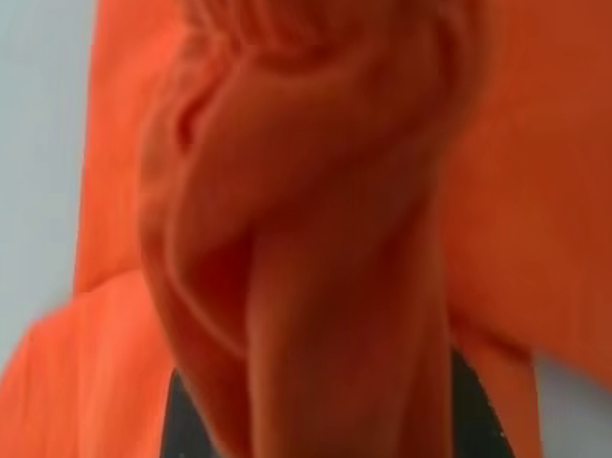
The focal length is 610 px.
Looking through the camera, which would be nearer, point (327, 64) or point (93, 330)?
point (327, 64)

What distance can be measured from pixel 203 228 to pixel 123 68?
0.375ft

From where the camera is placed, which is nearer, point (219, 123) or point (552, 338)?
point (219, 123)

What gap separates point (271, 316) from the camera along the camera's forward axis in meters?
0.063

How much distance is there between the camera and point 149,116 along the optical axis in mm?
67

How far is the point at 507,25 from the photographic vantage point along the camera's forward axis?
15.1 centimetres

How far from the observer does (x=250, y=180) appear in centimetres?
6.2

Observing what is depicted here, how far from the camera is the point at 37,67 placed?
0.218 m

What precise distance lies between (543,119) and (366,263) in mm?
103

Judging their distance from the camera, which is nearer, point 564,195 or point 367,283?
point 367,283

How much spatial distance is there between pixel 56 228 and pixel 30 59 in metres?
0.068

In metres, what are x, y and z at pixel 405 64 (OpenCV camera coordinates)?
(0.010, -0.016, 0.060)

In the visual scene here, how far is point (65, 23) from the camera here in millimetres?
218

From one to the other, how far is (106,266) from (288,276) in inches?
4.18

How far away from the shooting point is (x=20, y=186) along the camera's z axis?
21.1 cm

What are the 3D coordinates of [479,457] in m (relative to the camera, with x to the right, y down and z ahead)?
(0.020, 0.027, 0.073)

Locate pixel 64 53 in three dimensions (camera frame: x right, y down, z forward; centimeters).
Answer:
(-8.9, -6.5, 21.6)

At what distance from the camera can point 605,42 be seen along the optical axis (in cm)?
14.9

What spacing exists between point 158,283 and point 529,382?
10.5cm

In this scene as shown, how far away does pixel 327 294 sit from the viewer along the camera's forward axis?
0.205 feet

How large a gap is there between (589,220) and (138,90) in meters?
0.114
